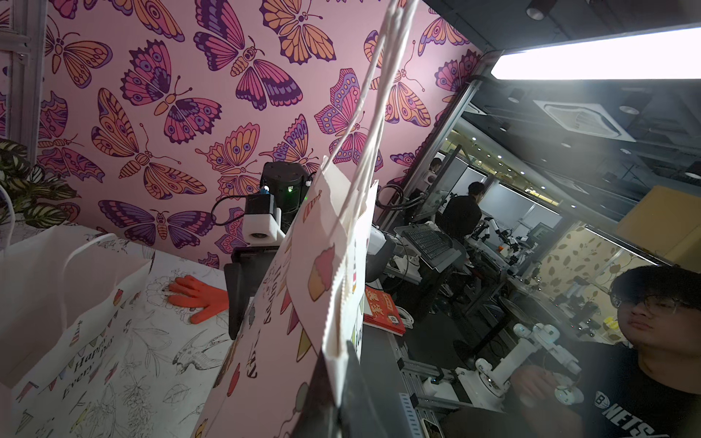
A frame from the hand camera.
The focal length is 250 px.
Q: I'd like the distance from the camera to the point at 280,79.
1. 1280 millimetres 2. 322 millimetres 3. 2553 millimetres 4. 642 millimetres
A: 4
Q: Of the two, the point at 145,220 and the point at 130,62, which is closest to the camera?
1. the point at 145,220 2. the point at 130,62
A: 2
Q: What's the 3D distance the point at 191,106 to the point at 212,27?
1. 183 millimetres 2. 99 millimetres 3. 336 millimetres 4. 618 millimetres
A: 1
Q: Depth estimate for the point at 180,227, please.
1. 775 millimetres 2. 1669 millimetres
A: 1
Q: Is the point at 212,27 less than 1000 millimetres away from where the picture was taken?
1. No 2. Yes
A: 2
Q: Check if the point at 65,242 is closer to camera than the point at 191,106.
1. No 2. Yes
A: 2
